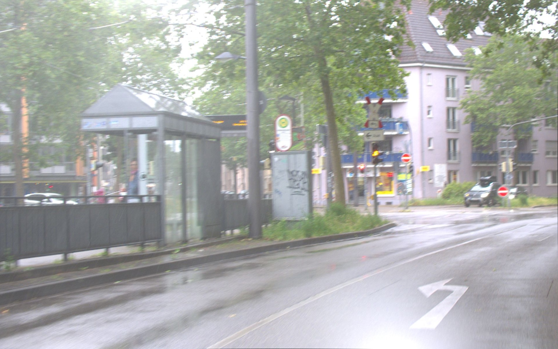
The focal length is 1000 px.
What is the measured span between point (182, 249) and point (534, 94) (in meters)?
64.7

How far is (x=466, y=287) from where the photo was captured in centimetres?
1262

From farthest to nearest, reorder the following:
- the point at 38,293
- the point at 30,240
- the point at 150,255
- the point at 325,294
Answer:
1. the point at 150,255
2. the point at 30,240
3. the point at 38,293
4. the point at 325,294

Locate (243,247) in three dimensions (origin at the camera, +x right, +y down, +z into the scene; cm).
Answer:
(-70, 161, 2097)

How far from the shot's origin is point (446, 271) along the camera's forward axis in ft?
50.7

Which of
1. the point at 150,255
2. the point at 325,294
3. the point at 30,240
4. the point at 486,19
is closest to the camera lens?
the point at 325,294

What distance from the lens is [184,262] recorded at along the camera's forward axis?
58.1 ft

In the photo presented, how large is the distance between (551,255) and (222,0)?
15.7 meters

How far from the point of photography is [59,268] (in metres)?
14.3

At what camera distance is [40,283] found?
13.1 meters

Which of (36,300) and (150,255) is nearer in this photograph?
(36,300)

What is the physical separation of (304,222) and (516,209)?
117 feet

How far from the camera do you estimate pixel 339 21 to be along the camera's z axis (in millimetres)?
32529

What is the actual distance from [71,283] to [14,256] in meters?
0.85

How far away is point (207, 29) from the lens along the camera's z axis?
34204mm

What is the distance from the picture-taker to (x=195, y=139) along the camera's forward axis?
2303 centimetres

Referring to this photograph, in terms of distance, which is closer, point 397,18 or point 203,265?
point 203,265

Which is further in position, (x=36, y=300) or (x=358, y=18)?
(x=358, y=18)

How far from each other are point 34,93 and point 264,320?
37.8m

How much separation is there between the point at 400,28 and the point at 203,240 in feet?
50.8

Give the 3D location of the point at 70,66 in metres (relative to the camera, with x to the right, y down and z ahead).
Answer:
(-9.82, -4.94, 47.27)

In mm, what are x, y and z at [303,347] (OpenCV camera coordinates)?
(220, 1436, 8160)

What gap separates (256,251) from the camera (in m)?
21.2
